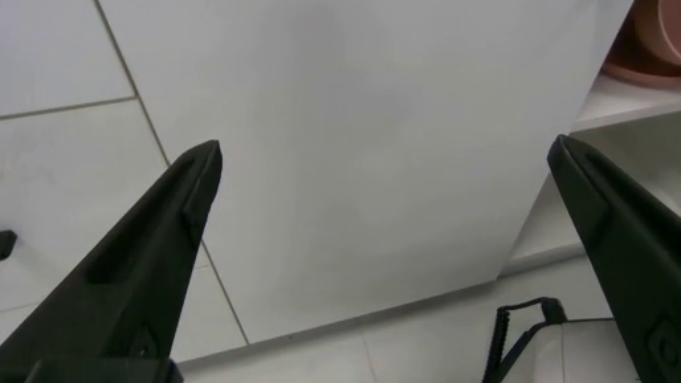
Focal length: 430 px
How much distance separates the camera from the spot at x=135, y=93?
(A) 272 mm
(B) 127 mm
(A) 272 mm
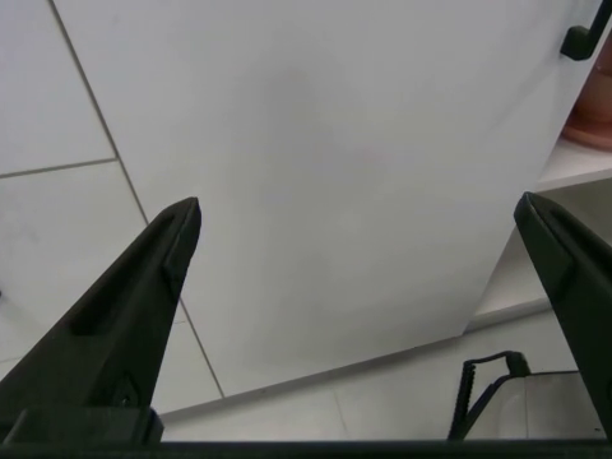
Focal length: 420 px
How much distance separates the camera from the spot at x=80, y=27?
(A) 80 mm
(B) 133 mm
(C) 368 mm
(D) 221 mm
(D) 221 mm
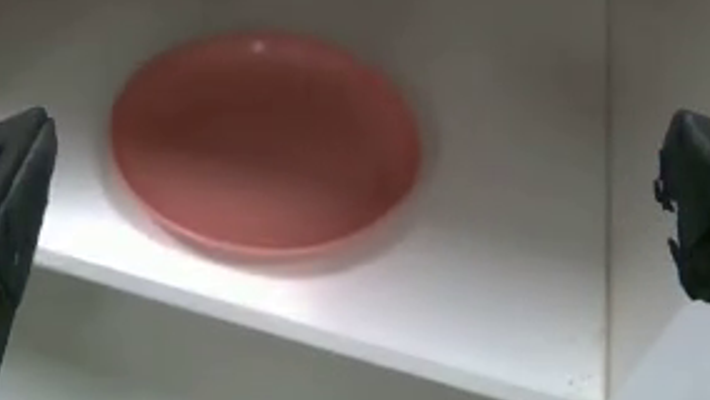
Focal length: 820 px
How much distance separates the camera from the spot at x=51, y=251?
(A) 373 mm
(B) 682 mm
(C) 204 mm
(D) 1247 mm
(A) 373 mm
